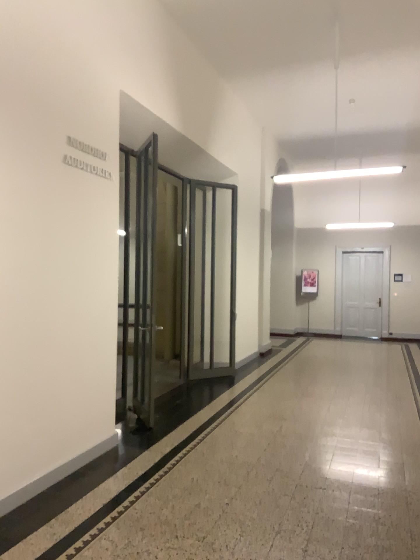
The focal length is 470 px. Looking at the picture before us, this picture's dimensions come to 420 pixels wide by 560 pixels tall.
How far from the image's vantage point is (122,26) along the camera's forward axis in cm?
451

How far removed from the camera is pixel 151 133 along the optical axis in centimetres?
491

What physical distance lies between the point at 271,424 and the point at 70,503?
2.28 meters

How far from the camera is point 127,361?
465 cm

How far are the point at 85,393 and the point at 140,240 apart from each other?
1537mm

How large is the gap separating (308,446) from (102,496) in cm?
197

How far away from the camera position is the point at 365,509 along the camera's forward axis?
3283mm

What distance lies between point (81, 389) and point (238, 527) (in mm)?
1727

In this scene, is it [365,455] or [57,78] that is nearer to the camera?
[57,78]

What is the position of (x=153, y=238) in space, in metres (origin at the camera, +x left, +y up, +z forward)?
(0.57, 0.36, 4.82)

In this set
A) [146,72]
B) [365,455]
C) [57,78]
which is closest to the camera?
[57,78]

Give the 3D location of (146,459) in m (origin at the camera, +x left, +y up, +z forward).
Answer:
(0.54, -1.60, 4.05)

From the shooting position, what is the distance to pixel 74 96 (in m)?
3.81

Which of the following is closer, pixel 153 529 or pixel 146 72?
pixel 153 529

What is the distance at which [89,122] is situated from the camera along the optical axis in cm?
402

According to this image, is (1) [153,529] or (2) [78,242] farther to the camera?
(2) [78,242]

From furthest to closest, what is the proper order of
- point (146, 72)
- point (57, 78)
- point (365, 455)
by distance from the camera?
point (146, 72)
point (365, 455)
point (57, 78)

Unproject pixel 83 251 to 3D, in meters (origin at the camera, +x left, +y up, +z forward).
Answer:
(1.06, 0.19, 3.97)

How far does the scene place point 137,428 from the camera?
15.4 ft

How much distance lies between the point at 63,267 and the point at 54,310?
0.35 meters

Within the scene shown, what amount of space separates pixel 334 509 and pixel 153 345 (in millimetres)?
2383

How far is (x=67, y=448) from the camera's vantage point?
3.80 m

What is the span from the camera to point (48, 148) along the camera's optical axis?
3.50m
